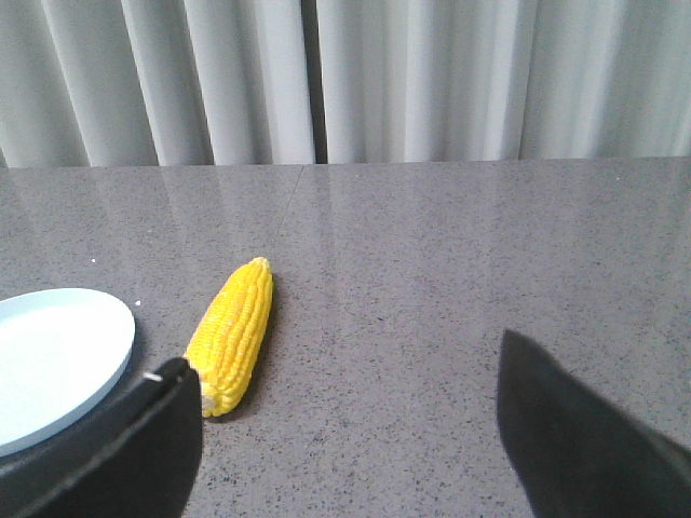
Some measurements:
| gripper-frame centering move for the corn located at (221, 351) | 3.5 inches to the left; 5.1 inches down |
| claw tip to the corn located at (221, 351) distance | 10.9 inches |
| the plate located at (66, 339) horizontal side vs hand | left |
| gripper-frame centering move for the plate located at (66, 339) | 9.6 inches to the left; 6.6 inches down |
